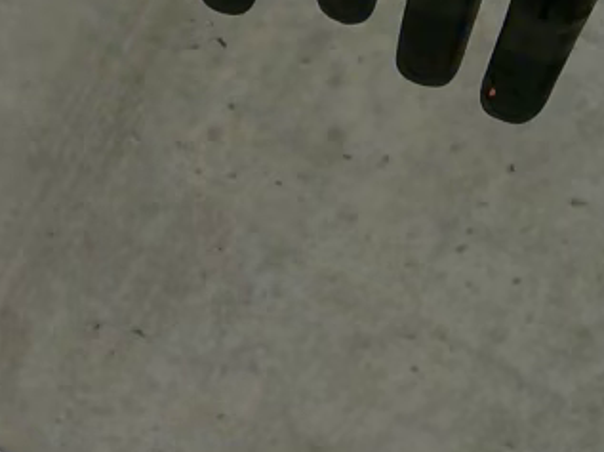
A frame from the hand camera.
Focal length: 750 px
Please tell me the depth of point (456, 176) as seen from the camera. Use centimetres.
About 64.6 cm

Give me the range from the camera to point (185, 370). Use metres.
About 0.654 m

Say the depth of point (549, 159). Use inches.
About 25.3 in

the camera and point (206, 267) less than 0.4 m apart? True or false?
False

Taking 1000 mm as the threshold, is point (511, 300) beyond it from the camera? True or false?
False

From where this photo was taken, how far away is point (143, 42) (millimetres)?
About 665 mm

